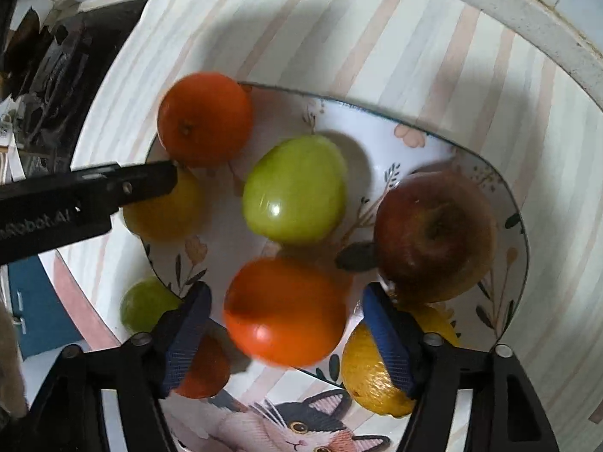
Input: If the arm picks up the yellowish fruit at (170, 217) and sets it down on the green apple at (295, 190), is its sideways motion in the image rightward?
Output: Yes
Input: If the gripper were lined up over the green apple but meant to reach the yellowish fruit at (170, 217), which way should it shift in the image, left or right?
Output: Left
Input: Tapping the orange at (205, 119) on its right edge sends it which way, away from the centre or toward the centre of the image?
Output: Away from the centre
Input: Scanning the photo bottom row first and moving up, which gets encountered earlier, the green apple or the orange at (205, 119)?
Output: The green apple
